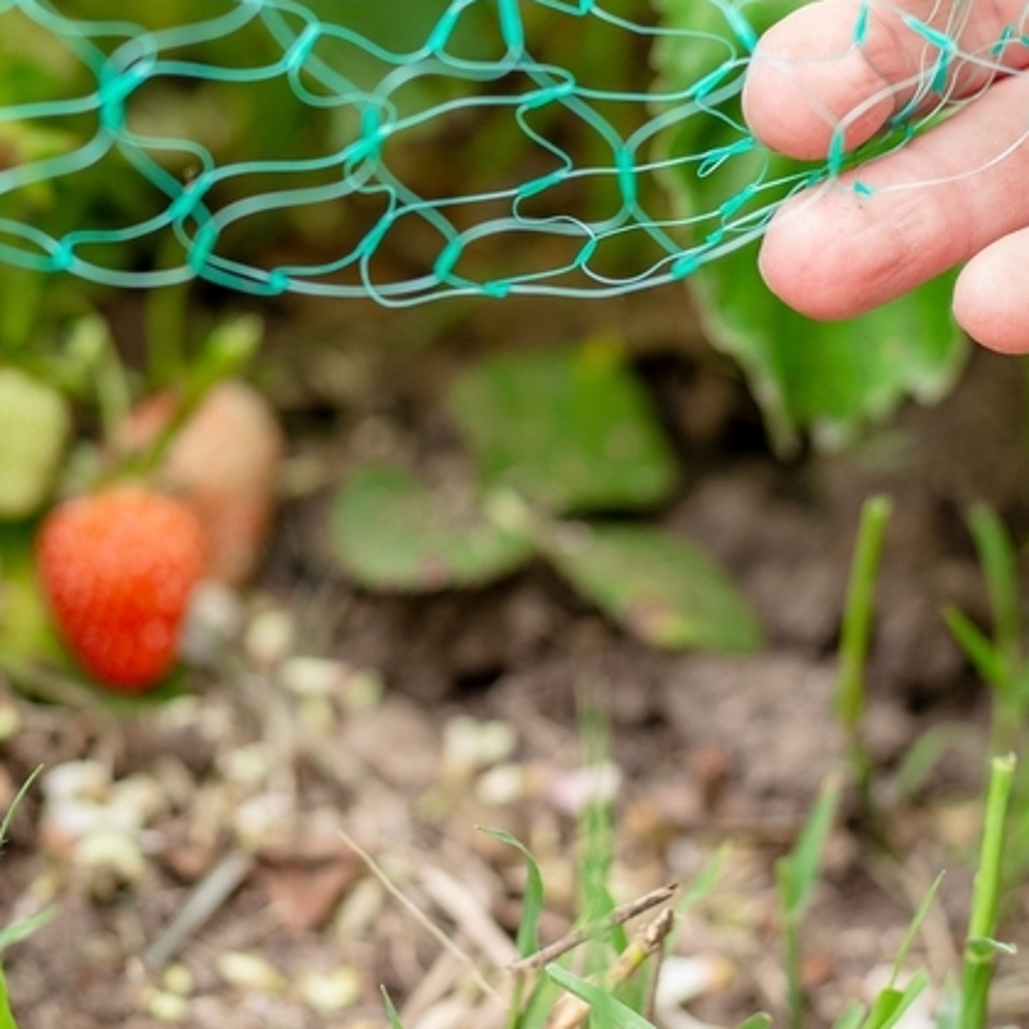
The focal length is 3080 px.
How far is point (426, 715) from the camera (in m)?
0.510
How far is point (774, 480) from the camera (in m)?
0.553
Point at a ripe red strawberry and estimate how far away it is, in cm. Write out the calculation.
Location: (121, 580)
Endpoints: (116, 489), (126, 686)
Span in the image = √((126 - 116)² + (686 - 489)²) = 197 px
Real span ≈ 3.1 cm
Depth = focal length · real span / span in the image = 3080 · 3.1 / 197 = 48.5 cm
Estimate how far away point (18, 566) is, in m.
0.510
